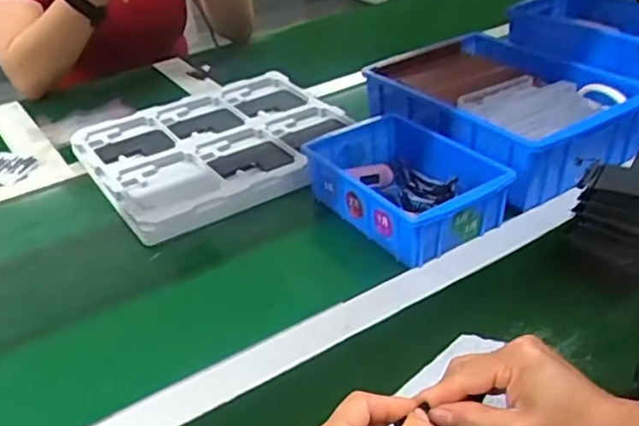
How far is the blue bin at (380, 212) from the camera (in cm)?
71.0
